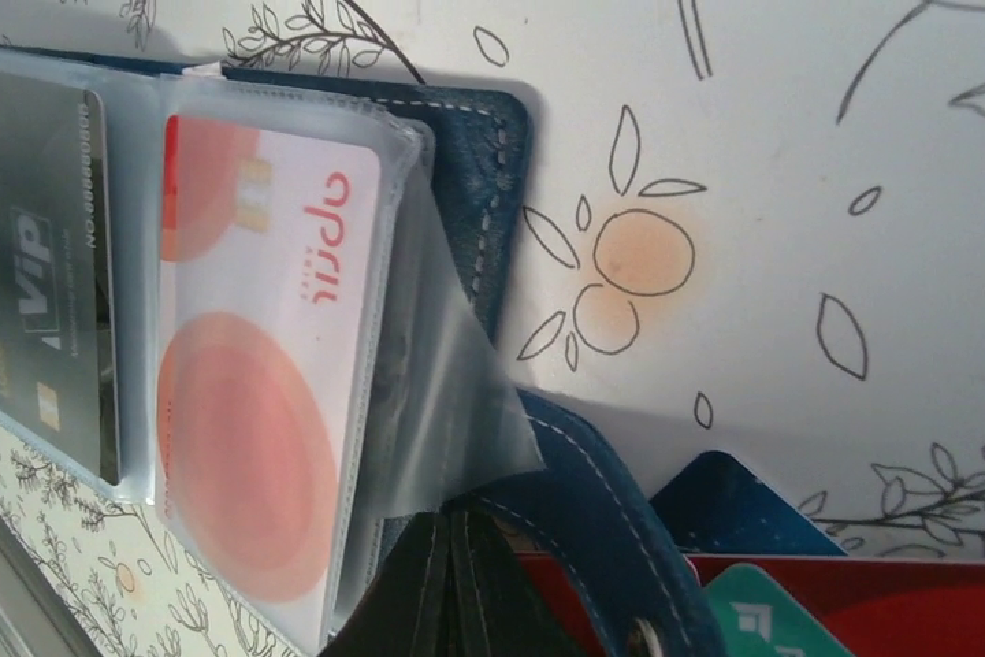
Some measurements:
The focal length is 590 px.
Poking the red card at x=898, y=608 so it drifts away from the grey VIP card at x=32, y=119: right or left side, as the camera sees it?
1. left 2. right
1. left
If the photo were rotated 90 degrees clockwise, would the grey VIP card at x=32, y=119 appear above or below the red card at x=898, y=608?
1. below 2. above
2. above
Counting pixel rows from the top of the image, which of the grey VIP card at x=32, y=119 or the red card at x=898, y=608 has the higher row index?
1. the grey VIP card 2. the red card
2. the red card
